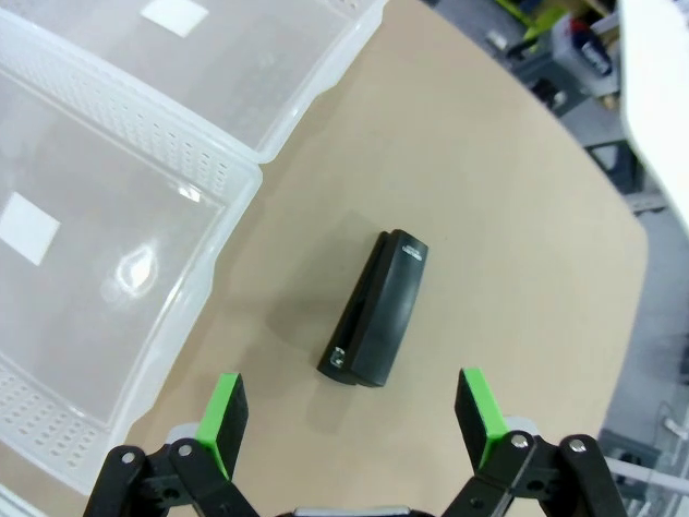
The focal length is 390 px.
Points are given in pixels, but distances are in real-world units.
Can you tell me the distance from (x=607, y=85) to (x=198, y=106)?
148.5 cm

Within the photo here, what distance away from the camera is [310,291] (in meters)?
0.290

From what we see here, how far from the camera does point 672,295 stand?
1.996 meters

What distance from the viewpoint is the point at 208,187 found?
258 millimetres

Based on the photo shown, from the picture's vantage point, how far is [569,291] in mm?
388

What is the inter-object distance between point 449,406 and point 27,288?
35.3 cm

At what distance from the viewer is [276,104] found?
0.290 m

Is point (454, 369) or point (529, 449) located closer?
point (529, 449)

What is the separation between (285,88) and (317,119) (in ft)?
0.120

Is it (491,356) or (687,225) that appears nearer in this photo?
(491,356)

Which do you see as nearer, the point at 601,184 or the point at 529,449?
the point at 529,449

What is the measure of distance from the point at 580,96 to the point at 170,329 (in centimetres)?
160.8

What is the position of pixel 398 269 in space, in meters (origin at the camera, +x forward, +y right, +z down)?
(0.271, 0.037, 0.008)

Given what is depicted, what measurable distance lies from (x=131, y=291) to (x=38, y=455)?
0.423 ft

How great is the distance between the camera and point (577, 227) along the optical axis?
40.1cm

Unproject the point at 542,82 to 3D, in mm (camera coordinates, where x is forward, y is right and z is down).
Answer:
(1280, 755, -678)

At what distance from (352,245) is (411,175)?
0.272 feet

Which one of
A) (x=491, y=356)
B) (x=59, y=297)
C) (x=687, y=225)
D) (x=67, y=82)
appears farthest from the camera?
(x=687, y=225)

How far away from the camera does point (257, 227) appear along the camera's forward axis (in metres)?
0.281

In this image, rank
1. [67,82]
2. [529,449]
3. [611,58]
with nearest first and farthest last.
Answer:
[529,449] < [67,82] < [611,58]

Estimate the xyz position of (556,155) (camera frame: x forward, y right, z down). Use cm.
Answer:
(39.9, 24.3, -11.9)

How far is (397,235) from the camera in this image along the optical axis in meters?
0.281

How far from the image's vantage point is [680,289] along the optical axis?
2.055 m
